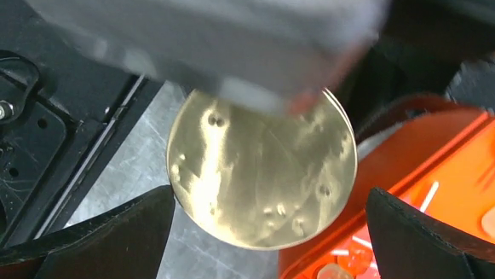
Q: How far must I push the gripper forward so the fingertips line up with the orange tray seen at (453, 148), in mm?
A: 21mm.
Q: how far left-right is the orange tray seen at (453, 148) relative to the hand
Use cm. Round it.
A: Right by 9cm.
